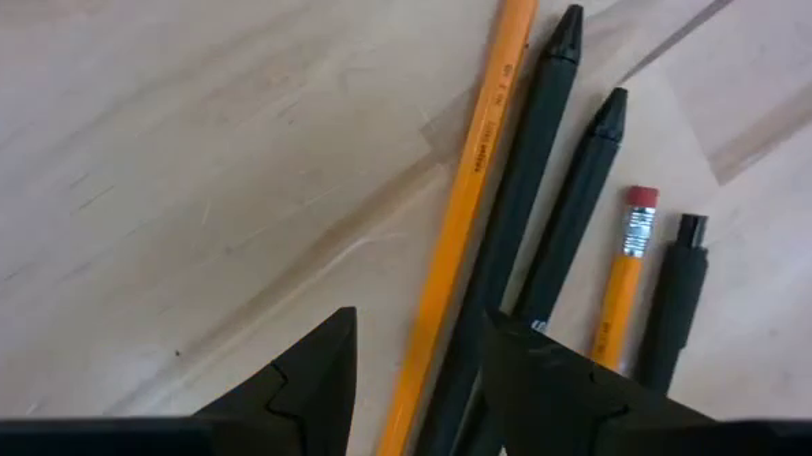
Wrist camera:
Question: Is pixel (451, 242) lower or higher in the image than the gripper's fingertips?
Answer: higher

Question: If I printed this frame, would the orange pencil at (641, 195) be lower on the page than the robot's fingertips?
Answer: no

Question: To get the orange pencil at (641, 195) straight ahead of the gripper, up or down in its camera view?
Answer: up

